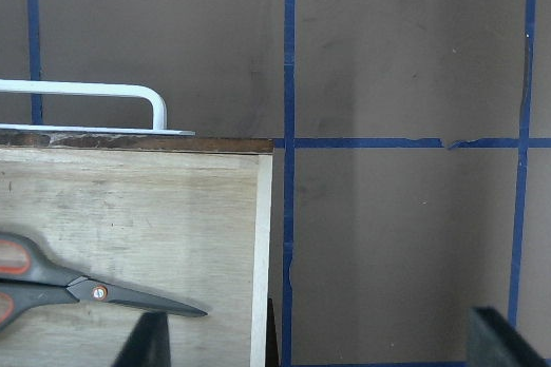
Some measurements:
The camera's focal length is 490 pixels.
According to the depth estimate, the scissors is 363 mm from the camera.
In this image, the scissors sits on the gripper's left.
